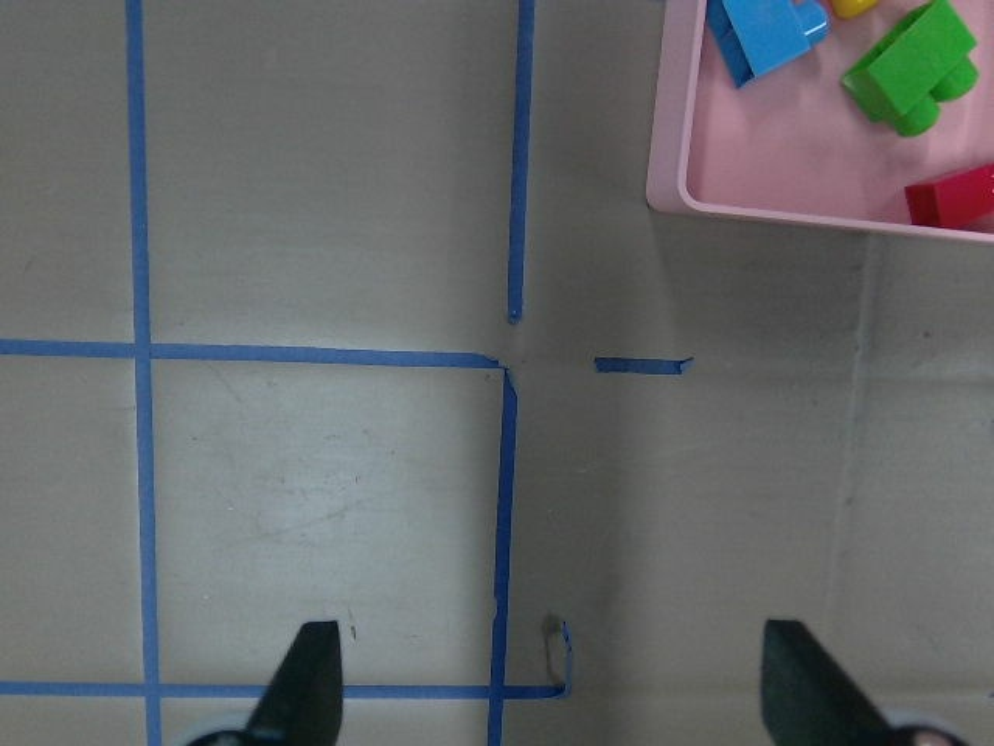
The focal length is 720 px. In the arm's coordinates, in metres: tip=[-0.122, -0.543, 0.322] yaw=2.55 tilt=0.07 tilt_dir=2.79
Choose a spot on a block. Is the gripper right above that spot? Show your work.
Block: at (917, 69)
Where the gripper would land: (491, 414)
Offset right in the picture ≈ 0.260 m
Offset up in the picture ≈ 0.211 m
Picture right, in the arm's axes = (cos(yaw), sin(yaw)) = (cos(2.55), sin(2.55)) = (-0.830, 0.558)
Picture up, in the arm's axes = (-sin(yaw), cos(yaw)) = (-0.558, -0.830)
Move = offset right × picture right + offset up × picture up = 0.260 × (-0.830, 0.558) + 0.211 × (-0.558, -0.830) = (-0.334, -0.030) m
New position = tip + move = (-0.122, -0.543) + (-0.334, -0.030) = (-0.456, -0.573) m
Length of the move = √((-0.334)² + (-0.030)²) = 0.335 m
Lined up (within 0.02 m)? 0.335 ≥ 0.02, so no
